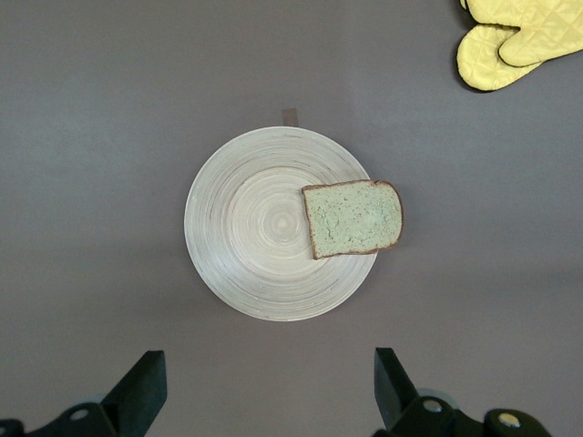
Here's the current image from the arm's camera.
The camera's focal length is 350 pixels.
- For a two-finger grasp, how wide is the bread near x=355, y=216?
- It measures about 13.9 cm.
